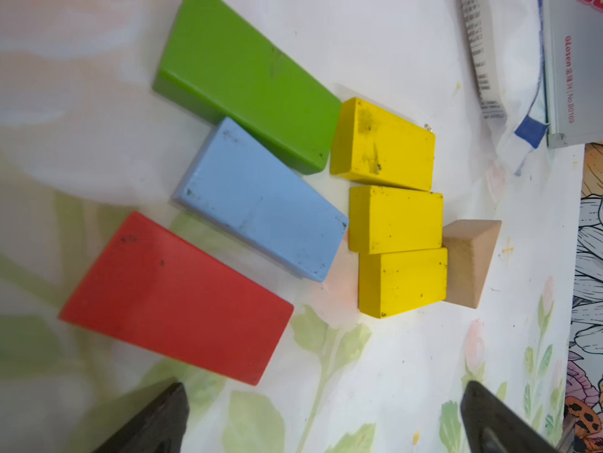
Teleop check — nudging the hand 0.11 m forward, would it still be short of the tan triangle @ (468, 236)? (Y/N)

N

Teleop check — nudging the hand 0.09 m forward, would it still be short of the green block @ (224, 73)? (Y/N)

N

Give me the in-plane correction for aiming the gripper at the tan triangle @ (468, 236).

right: 0.083 m; up: 0.016 m

